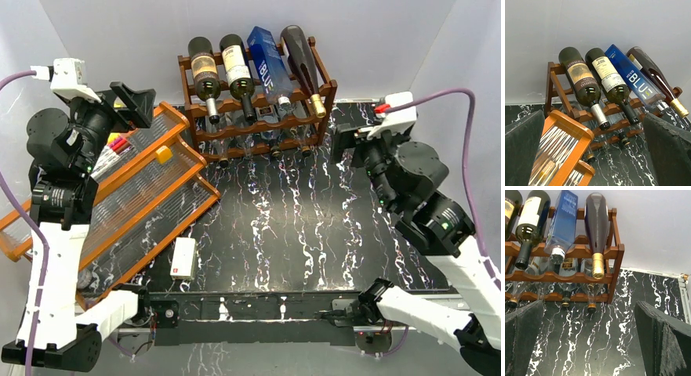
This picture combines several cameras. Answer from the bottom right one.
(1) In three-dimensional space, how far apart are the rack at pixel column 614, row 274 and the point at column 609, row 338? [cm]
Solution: My estimate is 21.7cm.
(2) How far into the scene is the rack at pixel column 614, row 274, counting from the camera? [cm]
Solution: I'd estimate 52.8cm.
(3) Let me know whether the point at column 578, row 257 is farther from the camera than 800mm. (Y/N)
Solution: N
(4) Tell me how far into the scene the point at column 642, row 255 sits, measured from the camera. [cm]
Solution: The depth is 74.9cm.
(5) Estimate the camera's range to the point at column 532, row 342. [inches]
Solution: Its depth is about 4.9in.
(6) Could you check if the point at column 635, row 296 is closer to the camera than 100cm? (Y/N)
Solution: Y
